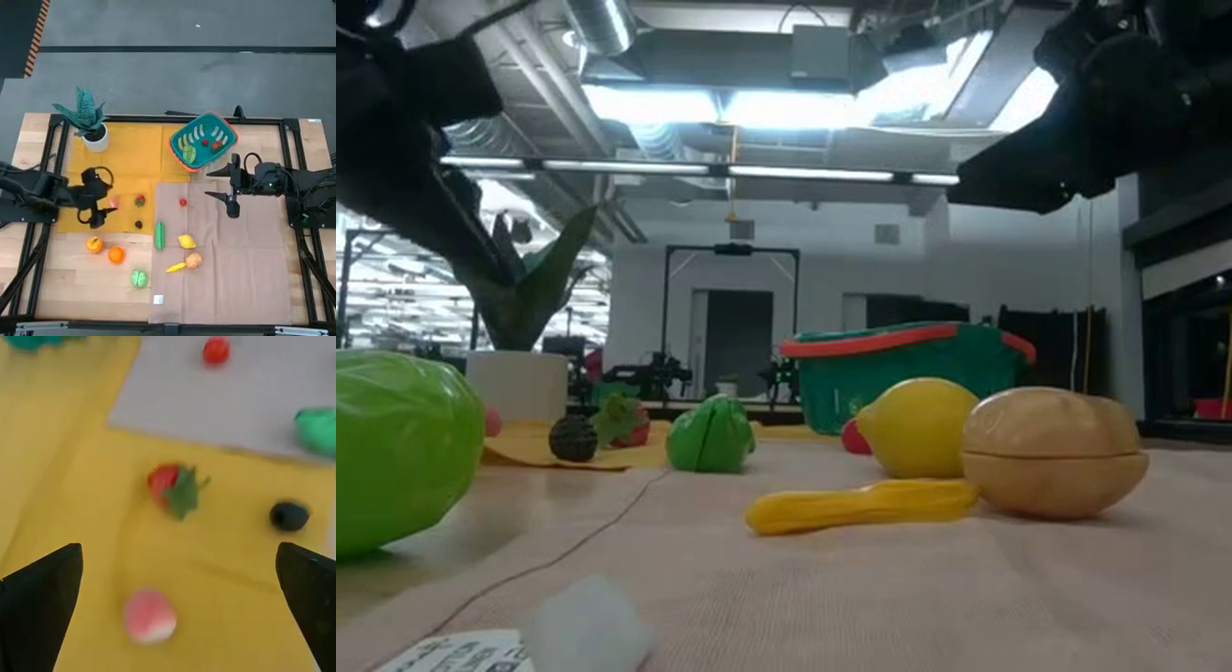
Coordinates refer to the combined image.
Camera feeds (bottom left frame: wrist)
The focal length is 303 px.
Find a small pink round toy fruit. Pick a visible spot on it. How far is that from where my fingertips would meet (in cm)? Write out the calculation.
Where the fingertips would meet: pixel (173, 559), depth ≈ 11.0 cm
Small pink round toy fruit: pixel (149, 616), depth ≈ 17.2 cm
Forward = object depth − fingertip depth = 17.2 − 11.0 = 6.2 cm
Right of the fingertips ≈ -0.8 cm
Down from the fingertips ≈ 4.3 cm
Total distance = √(forward² + right² + down²) = √(6.2² + (-0.8)² + 4.3²) = 7.6 cm
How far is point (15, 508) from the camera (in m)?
0.230
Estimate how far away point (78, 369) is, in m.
0.292
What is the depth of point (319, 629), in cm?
7.7
